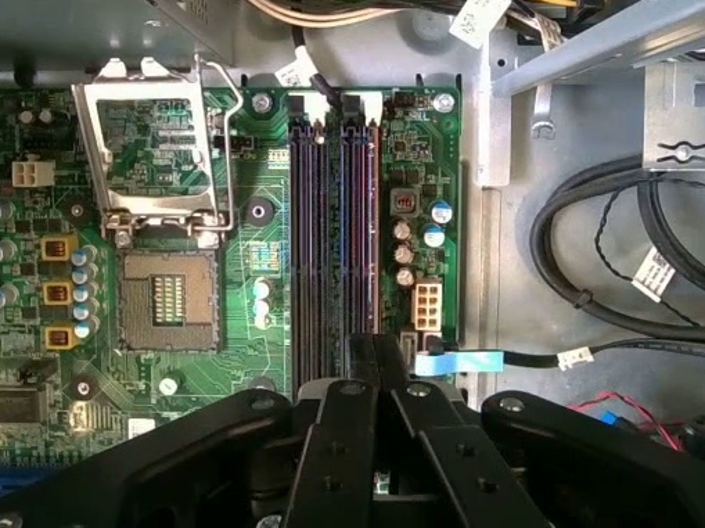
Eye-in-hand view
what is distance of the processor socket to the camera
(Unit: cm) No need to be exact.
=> 22 cm
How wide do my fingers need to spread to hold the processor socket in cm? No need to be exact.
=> 4 cm
